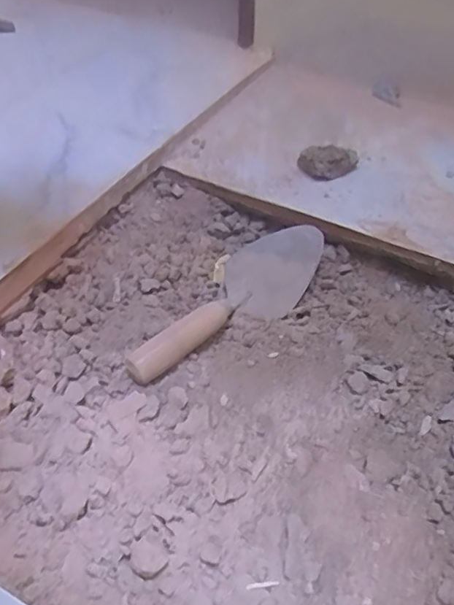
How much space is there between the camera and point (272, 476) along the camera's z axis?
0.49 metres

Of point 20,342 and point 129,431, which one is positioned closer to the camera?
point 129,431

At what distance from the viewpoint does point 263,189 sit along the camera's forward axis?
0.72m

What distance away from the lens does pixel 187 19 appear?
1171mm

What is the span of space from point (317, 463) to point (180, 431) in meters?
0.13

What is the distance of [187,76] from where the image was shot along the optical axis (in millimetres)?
968

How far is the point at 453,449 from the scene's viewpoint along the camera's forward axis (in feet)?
1.71

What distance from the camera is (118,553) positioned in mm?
428

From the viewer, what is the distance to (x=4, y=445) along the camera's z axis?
0.51m

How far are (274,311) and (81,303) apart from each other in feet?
0.71

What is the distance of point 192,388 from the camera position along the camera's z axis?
53.5 centimetres

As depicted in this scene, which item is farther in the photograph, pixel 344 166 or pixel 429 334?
pixel 344 166

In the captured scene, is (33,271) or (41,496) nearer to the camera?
(41,496)

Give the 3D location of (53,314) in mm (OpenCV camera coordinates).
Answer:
(-186, 13, 594)

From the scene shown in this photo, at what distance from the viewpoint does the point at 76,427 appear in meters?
0.51

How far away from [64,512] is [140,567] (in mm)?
79

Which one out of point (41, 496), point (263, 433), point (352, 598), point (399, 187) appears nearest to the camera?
point (352, 598)

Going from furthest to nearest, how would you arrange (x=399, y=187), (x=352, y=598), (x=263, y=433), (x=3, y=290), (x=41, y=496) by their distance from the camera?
(x=399, y=187)
(x=3, y=290)
(x=263, y=433)
(x=41, y=496)
(x=352, y=598)

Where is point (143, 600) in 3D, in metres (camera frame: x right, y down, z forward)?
(-0.063, 0.224, 0.414)

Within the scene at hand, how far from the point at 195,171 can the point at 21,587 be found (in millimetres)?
527

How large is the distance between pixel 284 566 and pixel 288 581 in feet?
0.04

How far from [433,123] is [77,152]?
538mm

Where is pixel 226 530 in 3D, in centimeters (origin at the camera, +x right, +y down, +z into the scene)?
(0.0, 18.8, 45.4)
